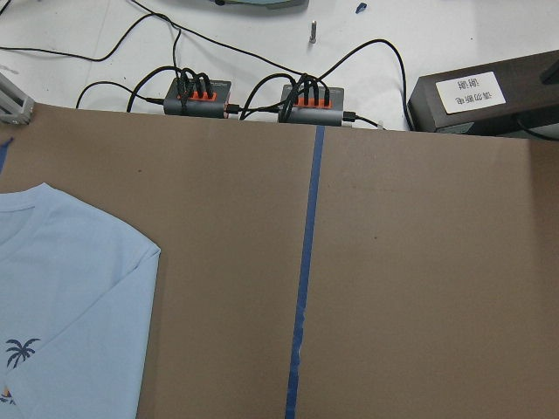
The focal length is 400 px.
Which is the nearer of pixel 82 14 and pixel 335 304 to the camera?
pixel 335 304

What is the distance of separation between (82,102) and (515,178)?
2.077 ft

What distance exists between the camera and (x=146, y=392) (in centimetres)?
42.4

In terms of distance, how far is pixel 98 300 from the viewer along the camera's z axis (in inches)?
17.86

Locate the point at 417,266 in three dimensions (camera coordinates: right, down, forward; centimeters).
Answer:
(15.1, 6.4, 44.4)

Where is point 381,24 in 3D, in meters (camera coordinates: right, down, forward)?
(0.164, -0.301, 0.659)

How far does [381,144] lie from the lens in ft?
1.60

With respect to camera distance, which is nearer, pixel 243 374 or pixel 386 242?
pixel 243 374

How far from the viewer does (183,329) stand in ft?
1.45

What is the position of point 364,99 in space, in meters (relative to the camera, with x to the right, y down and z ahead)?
(0.129, -0.168, 0.621)

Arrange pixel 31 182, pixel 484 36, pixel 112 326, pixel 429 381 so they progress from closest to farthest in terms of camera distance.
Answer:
pixel 429 381, pixel 112 326, pixel 31 182, pixel 484 36

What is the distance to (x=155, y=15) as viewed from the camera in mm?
693

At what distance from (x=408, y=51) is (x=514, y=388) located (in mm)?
493

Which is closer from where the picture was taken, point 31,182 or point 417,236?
point 417,236

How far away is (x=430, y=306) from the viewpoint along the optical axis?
0.43 m

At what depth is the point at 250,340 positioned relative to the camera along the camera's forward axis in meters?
0.43

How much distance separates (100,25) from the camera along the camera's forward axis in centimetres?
69.6

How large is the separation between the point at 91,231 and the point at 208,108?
0.796 feet

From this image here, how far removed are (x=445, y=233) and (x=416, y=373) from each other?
15.3 cm

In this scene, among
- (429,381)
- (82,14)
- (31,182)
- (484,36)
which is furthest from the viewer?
(82,14)

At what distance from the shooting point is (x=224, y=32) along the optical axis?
674 mm

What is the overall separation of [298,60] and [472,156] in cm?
31.7

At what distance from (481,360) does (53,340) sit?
1.503ft
